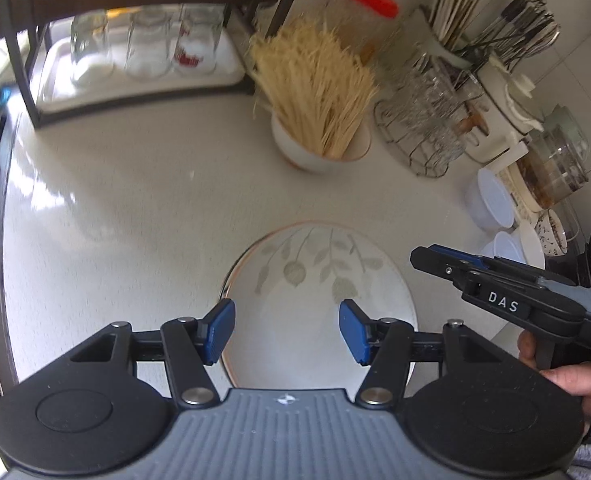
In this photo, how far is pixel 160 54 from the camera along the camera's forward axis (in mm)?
313

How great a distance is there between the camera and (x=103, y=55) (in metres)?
0.28

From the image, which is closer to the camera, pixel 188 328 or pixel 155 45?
pixel 188 328

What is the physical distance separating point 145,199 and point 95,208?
0.169 feet

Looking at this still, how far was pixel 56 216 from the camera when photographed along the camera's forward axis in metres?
0.22

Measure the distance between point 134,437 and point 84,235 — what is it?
0.834 ft

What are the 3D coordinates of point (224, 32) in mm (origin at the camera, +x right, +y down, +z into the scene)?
(-107, -316, 374)

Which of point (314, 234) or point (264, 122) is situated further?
point (264, 122)

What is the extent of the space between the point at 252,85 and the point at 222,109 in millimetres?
57

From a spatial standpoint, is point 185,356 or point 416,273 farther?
point 416,273

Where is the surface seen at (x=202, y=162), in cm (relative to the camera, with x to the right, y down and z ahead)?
(-9.9, -8.3, 30.8)

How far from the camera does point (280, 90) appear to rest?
26.8 centimetres

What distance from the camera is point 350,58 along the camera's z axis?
0.31 meters

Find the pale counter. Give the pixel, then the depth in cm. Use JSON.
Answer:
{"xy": [126, 208], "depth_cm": 25.7}

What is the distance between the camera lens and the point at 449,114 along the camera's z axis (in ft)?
1.17

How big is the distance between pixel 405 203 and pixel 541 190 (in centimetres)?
40.0

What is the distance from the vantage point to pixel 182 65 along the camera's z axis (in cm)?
32.3

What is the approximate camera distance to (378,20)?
1.180 ft
